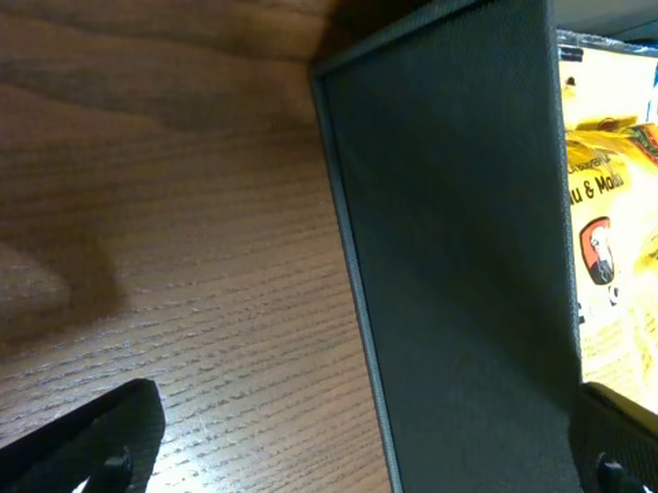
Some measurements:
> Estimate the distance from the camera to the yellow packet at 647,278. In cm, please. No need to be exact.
14
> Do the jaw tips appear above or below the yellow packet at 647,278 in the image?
below
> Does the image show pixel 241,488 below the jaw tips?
yes
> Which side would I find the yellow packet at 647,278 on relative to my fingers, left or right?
right
